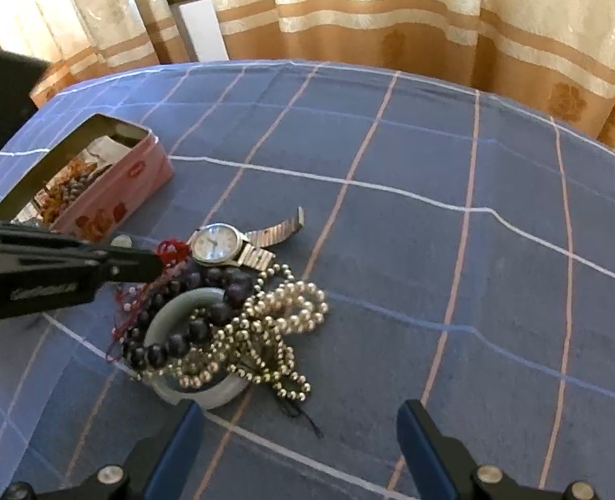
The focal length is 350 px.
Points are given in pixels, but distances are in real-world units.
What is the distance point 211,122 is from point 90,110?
26.7 centimetres

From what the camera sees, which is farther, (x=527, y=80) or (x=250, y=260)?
(x=527, y=80)

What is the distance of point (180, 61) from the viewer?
0.836m

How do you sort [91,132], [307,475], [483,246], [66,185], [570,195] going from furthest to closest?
[91,132] → [66,185] → [570,195] → [483,246] → [307,475]

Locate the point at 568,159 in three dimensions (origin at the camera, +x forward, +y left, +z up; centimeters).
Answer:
(25.7, -24.7, 10.0)

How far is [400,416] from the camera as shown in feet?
0.329

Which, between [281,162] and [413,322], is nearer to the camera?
[413,322]

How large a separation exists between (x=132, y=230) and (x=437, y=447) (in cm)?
26.6

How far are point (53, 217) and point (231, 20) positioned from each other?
625mm

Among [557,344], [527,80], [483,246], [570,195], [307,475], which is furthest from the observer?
[527,80]

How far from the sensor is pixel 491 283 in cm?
19.3

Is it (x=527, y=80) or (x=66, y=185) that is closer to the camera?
(x=66, y=185)

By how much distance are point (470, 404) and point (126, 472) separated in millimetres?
161

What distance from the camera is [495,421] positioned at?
0.481 ft

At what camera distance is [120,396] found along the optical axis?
0.178m

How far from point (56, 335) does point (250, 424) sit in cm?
17.3

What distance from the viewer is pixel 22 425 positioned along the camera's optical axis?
0.167 meters

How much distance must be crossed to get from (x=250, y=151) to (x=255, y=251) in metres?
0.113

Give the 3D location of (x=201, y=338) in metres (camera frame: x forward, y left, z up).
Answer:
(0.164, 0.053, -0.043)

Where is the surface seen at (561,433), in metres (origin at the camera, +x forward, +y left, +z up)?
(0.135, -0.145, -0.093)

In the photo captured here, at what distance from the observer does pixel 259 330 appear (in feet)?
0.538

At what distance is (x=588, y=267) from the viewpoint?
19.3 centimetres

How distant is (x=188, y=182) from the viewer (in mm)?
283
